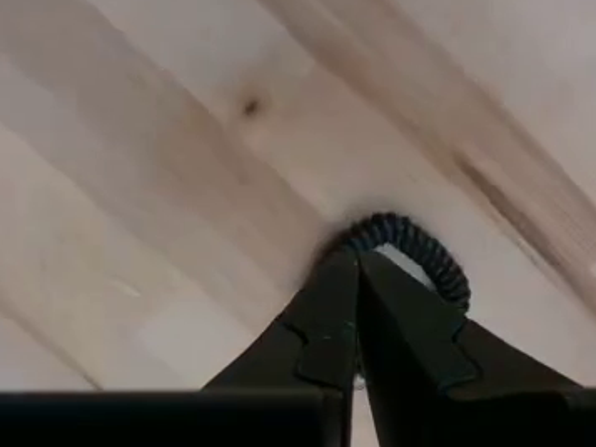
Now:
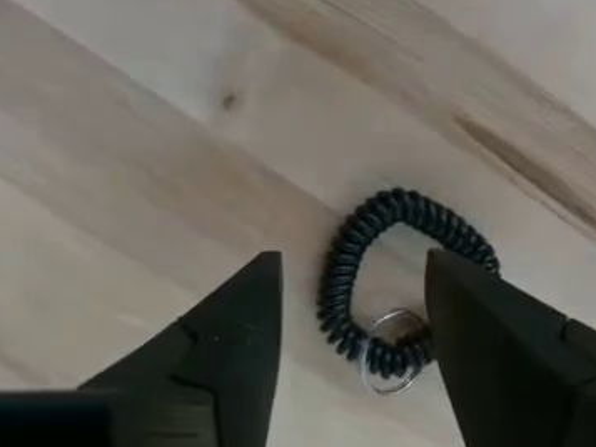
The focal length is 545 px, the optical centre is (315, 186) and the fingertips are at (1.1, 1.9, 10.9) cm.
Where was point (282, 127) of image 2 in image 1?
[297, 141]
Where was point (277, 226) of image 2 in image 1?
[278, 229]
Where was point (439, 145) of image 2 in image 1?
[436, 180]
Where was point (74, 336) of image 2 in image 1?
[77, 299]
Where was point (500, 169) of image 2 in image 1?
[487, 209]
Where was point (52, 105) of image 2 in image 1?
[82, 83]
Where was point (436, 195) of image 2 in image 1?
[425, 225]
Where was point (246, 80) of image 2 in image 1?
[271, 93]
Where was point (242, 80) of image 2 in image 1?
[268, 93]
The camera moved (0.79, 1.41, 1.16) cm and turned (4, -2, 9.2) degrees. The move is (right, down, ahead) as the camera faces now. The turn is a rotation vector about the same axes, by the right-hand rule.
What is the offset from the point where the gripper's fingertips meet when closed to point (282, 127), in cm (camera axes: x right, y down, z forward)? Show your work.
Same point in image 1: (297, 141)
Lens distortion: small
With the camera's turn undone = (297, 141) rotated by (-4, 2, -9.2) degrees = (312, 181)
Parallax in y = 181 - 127 = 54 px
Pixels from centre = 181 - 186 = -5 px
Depth = (focal length * move down - pixels from centre * move ahead) / parallax = (545 * 1.41 - (-5) * 1.16) / 54 = (768.45 - (-5.8)) / 54 = 774.25 / 54 = 14.3 cm
Right of the camera = (x - centre x) * depth / focal length = (282 - 315) * 14.3 / 545 = -0.9 cm
Down from the camera = (y - centre y) * depth / focal length = (127 - 186) * 14.3 / 545 = -1.5 cm
Offset = (right, down, depth) - fingertips = (-0.9, -1.5, 14.3) - (1.1, 1.9, 10.9) = (-2.0, -3.4, 3.4) cm
Between the fingers? no
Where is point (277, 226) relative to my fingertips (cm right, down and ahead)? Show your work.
Same point in image 1: (278, 229)
Lens distortion: small
With the camera's turn undone = (278, 229) rotated by (-4, 2, -9.2) degrees = (307, 271)
Parallax in y = 271 - 226 = 45 px
Pixels from centre = 271 - 186 = 85 px
Depth = (focal length * move down - pixels from centre * move ahead) / parallax = (545 * 1.41 - 85 * 1.16) / 45 = (768.45 - 98.6) / 45 = 669.85 / 45 = 14.9 cm
Right of the camera = (x - centre x) * depth / focal length = (277 - 315) * 14.9 / 545 = -1.0 cm
Down from the camera = (y - centre y) * depth / focal length = (226 - 186) * 14.9 / 545 = 1.1 cm
Offset = (right, down, depth) - fingertips = (-1.0, 1.1, 14.9) - (1.1, 1.9, 10.9) = (-2.1, -0.8, 4.0) cm
Between the fingers? no
